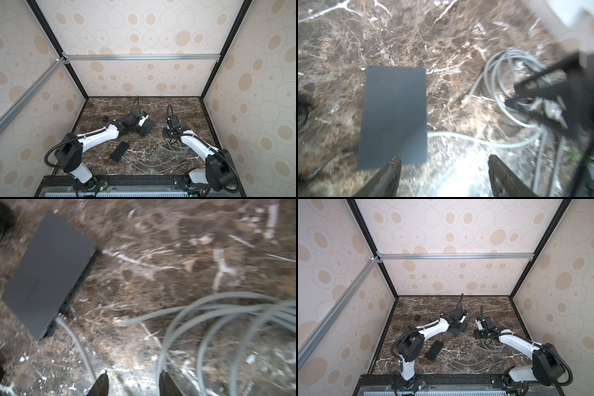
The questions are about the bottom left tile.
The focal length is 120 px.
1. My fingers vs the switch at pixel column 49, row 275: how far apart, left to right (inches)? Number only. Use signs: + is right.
-4.9
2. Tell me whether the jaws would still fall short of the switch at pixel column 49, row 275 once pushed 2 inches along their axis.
Yes.
